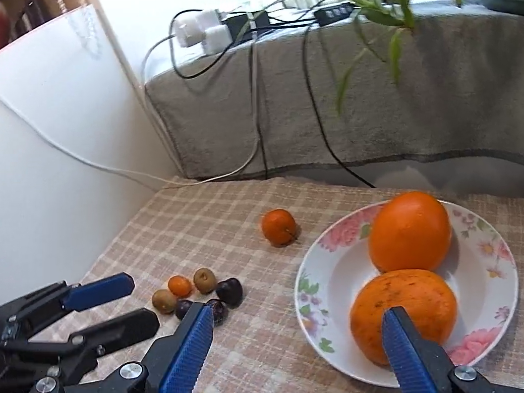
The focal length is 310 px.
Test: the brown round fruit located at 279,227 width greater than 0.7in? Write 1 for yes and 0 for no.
1
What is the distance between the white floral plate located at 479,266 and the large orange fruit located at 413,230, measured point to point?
~2.8in
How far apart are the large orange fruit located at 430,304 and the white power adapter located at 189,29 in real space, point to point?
~16.8in
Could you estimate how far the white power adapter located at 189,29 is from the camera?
~13.5in
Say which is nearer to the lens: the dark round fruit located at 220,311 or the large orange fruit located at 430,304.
The large orange fruit
